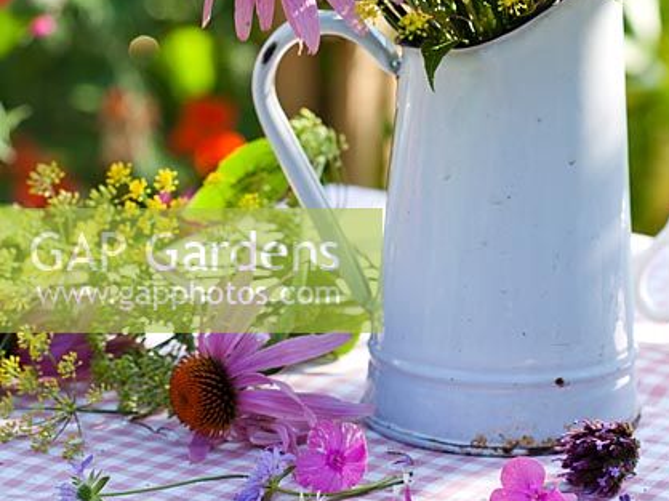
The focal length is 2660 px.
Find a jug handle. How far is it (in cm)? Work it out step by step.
Pixel: (292, 143)
Opposite edges: (320, 15), (365, 306)
Size in the image = sqrt((365 - 320)**2 + (306 - 15)**2) = 294 px
Actual size ~ 15.4 cm
Distance = focal length * actual size / size in the image = 2660 * 15.4 / 294 = 139.3 cm
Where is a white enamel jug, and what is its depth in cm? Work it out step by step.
Pixel: (498, 228)
Opposite edges: (498, 40), (498, 448)
Size in the image = 448 - 40 = 408 px
Actual size ~ 20.2 cm
Distance = focal length * actual size / size in the image = 2660 * 20.2 / 408 = 131.7 cm
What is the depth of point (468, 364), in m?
1.310
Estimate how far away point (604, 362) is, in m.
1.330
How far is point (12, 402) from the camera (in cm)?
136.1
